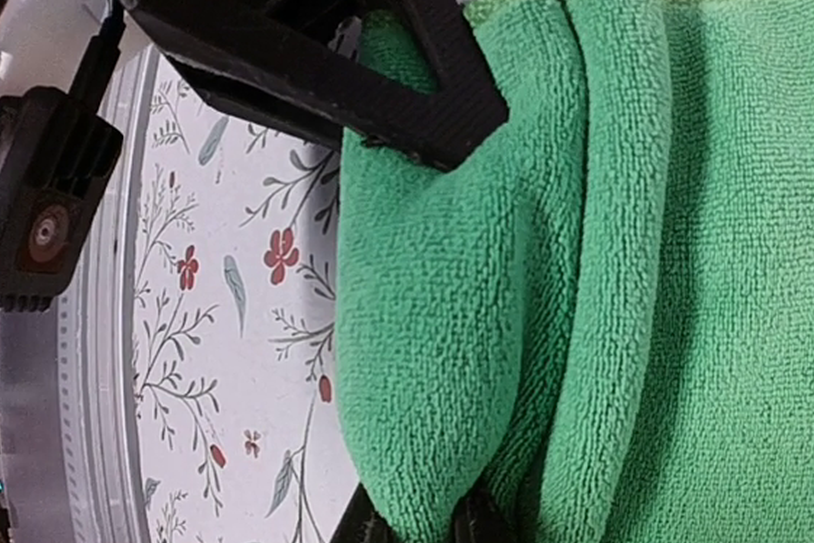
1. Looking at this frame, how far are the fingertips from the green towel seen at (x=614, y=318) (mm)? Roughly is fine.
52 mm.
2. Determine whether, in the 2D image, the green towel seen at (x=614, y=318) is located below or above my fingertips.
Above.
